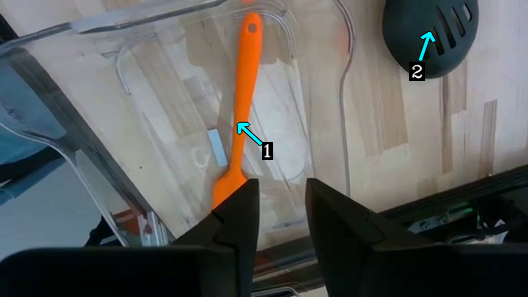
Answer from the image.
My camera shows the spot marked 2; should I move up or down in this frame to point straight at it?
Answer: up
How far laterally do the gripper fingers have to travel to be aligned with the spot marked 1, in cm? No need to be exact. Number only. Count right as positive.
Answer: -3
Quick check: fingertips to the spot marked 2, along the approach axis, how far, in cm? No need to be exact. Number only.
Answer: 12
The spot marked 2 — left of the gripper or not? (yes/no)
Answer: No.
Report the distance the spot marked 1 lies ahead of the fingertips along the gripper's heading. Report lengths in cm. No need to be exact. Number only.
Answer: 14
